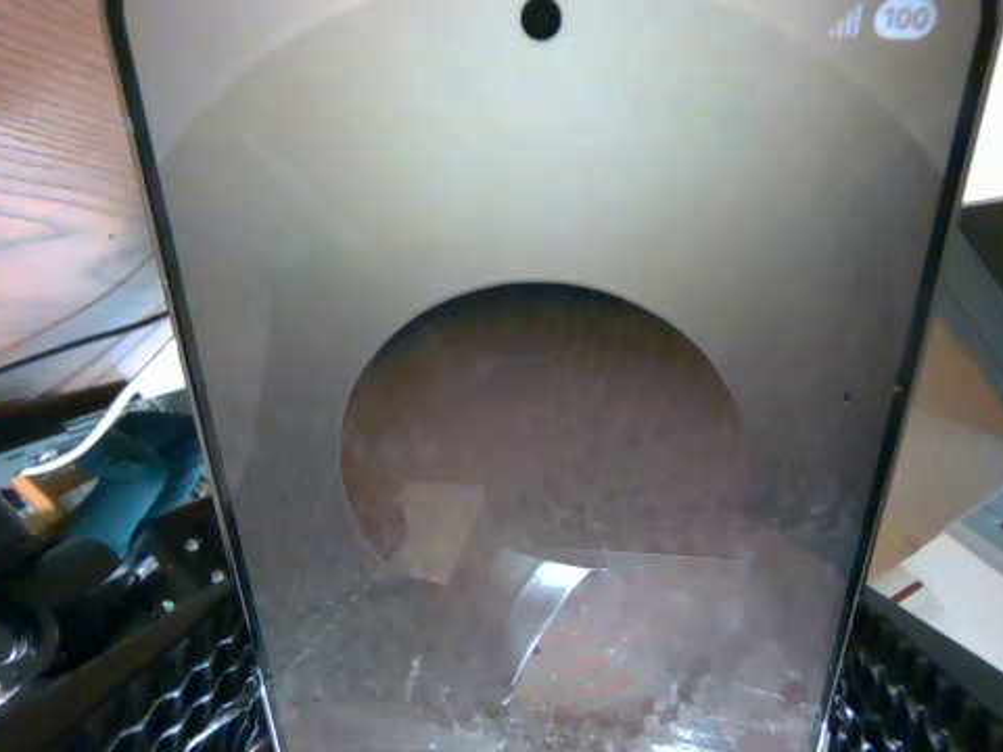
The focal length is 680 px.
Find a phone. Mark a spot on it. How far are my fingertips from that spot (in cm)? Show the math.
Where the fingertips would meet: pixel (542, 616), depth ≈ 9.5 cm
Phone: pixel (550, 222), depth ≈ 6.8 cm
Ahead = object depth − fingertip depth = 6.8 − 9.5 = -2.7 cm
Right of the fingertips ≈ 0.1 cm
Down from the fingertips ≈ -4.9 cm
Distance = √(ahead² + right² + down²) = √((-2.7)² + 0.1² + (-4.9)²) = 5.6 cm
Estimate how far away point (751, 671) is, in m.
0.09
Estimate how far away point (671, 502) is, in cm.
8.0
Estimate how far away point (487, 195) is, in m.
0.07
